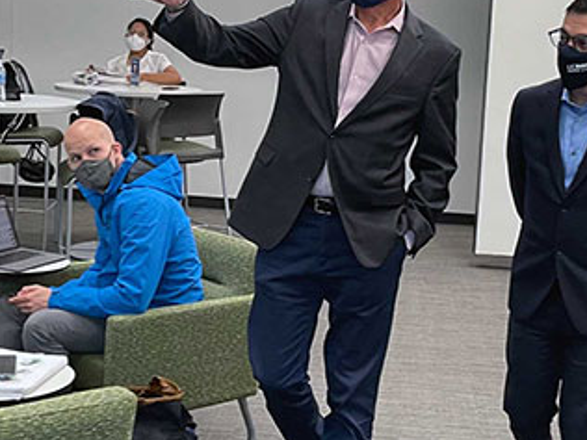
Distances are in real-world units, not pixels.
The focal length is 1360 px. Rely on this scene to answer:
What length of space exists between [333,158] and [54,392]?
0.90 m

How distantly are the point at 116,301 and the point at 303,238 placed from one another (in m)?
0.84

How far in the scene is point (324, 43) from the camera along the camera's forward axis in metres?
3.39

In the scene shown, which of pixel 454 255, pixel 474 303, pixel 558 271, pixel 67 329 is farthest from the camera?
pixel 454 255

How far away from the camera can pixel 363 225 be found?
3.31 meters

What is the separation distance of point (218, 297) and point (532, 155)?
1389mm

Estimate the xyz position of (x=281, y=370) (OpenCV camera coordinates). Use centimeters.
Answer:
(-3, 38, 342)

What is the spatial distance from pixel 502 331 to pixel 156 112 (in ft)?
7.40

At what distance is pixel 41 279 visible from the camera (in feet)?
15.4

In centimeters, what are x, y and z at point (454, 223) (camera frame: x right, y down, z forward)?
(123, 3, 1050)

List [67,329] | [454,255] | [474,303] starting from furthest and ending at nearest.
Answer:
1. [454,255]
2. [474,303]
3. [67,329]

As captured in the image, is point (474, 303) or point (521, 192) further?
point (474, 303)

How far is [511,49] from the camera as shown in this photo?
26.7 ft

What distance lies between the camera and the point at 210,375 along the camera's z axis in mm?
4142

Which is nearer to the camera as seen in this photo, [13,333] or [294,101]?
[294,101]

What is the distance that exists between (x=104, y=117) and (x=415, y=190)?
1.48 m

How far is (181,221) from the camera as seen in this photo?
4.18 m

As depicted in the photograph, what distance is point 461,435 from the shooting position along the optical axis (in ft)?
16.4

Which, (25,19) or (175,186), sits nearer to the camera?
(175,186)

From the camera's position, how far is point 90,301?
4.03m

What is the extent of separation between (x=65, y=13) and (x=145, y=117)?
3.30m

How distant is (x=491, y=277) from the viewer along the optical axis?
8.32 meters

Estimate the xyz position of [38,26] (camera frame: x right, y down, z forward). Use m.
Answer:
(-1.99, -1.51, 10.54)
